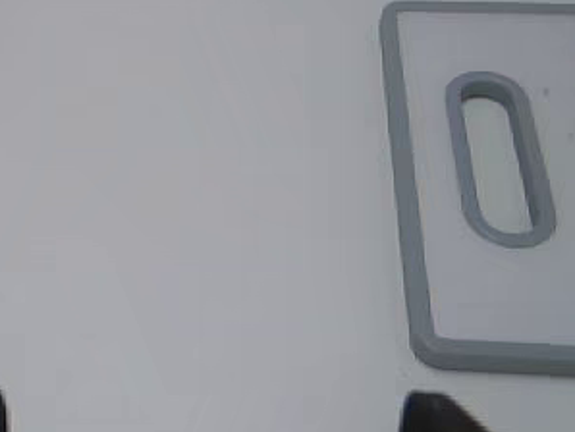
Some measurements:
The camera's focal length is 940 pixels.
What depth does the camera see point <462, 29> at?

Approximately 20.3 inches.

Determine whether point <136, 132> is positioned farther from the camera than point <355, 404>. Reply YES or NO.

YES.

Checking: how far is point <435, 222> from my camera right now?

Approximately 16.9 inches.

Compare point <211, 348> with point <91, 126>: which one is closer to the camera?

Point <211, 348>.

